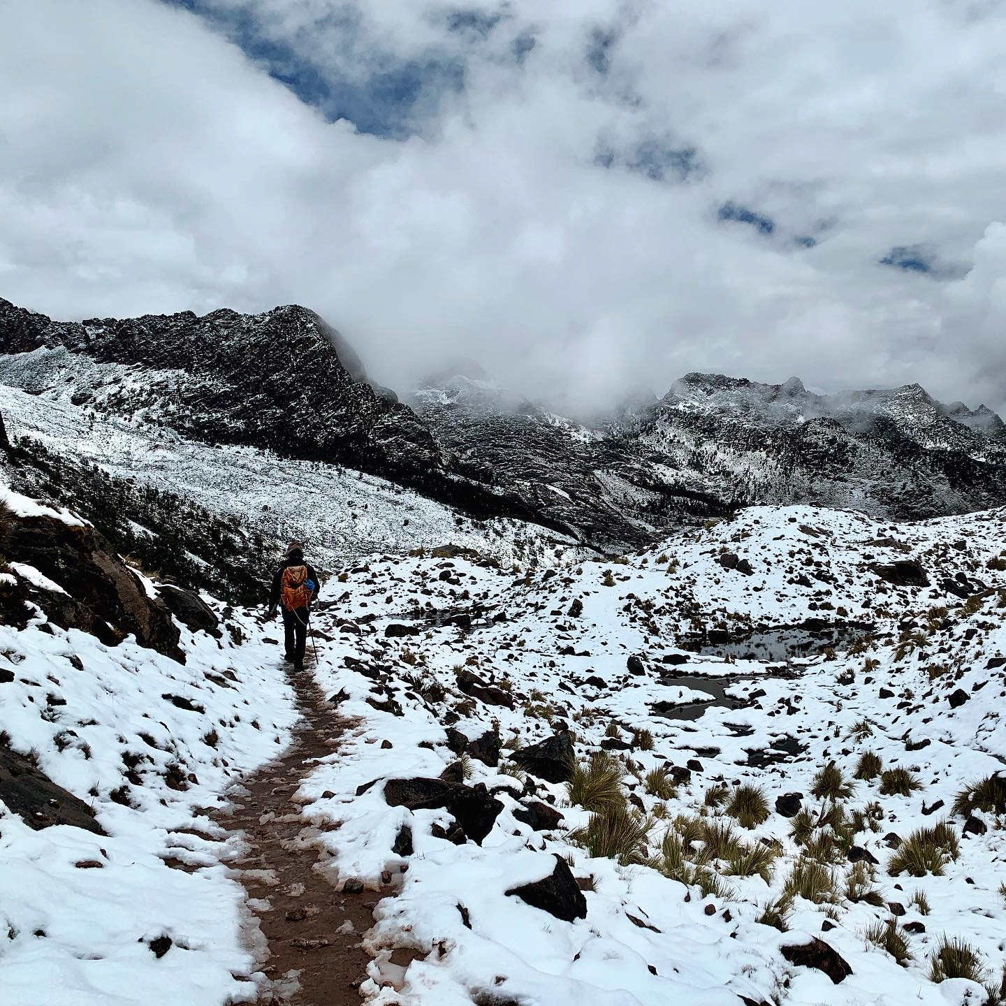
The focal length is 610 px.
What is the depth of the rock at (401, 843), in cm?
511.7
